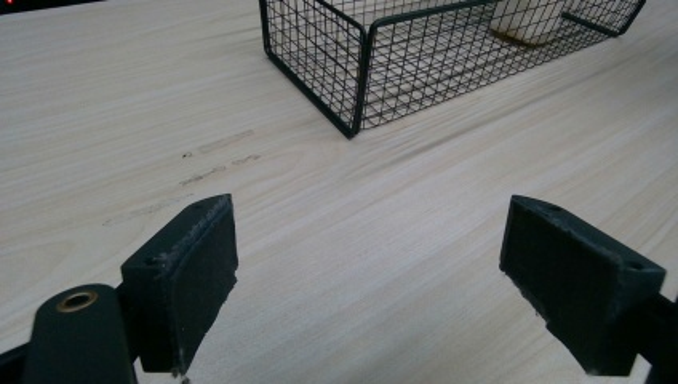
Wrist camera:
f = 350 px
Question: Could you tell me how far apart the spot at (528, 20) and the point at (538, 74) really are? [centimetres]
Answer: Estimated: 8.4 centimetres.

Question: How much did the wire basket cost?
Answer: The photo can't tell that.

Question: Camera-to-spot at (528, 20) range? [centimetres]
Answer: Looks like 36.9 centimetres.

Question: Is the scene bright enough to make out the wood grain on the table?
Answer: Yes, the light is bright enough for the wood grain to show.

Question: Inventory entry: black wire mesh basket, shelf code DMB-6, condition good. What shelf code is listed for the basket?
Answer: DMB-6

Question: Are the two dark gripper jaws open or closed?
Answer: The jaws are open, with a wide gap between them.

